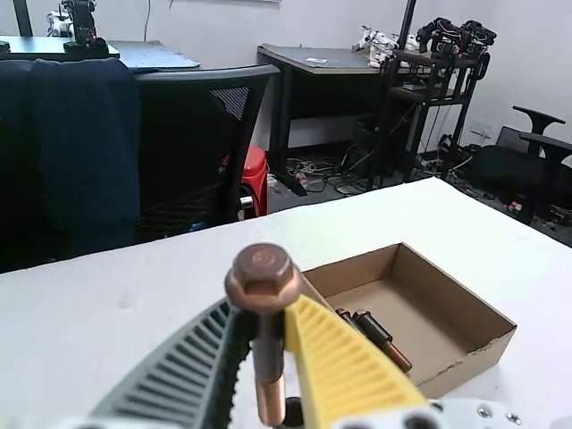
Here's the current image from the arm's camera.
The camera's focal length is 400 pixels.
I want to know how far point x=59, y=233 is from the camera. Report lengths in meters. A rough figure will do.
0.53
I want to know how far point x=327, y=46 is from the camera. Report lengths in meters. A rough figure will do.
2.66
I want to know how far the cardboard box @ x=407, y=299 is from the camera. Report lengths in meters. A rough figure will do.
0.46
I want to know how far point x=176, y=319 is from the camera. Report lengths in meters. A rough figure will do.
0.41
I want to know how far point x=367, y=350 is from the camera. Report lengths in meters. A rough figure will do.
0.10
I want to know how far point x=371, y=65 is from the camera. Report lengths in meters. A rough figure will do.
2.43
